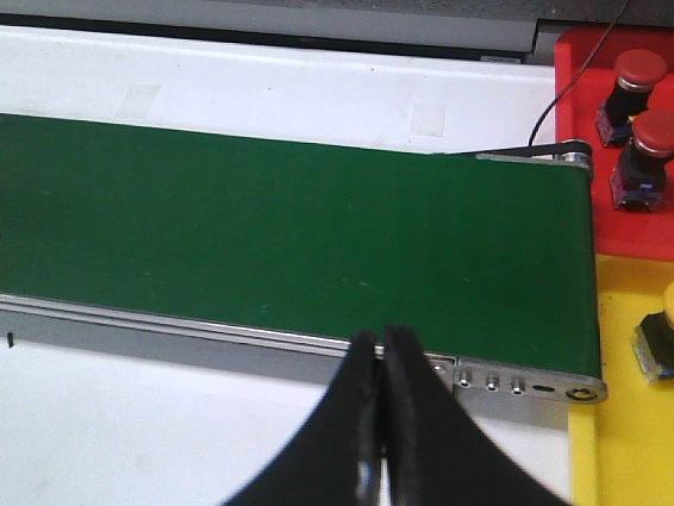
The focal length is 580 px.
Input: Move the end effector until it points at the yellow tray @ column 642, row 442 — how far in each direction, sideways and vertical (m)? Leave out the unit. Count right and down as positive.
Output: (0.154, 0.181)
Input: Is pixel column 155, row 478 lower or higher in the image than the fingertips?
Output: lower
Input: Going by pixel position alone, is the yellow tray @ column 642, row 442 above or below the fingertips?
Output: below
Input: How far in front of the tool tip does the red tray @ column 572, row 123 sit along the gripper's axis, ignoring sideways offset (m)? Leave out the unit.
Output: 0.376
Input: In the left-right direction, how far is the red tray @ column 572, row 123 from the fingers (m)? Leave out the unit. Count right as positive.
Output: 0.152
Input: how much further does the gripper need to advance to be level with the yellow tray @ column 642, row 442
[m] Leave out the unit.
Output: 0.187
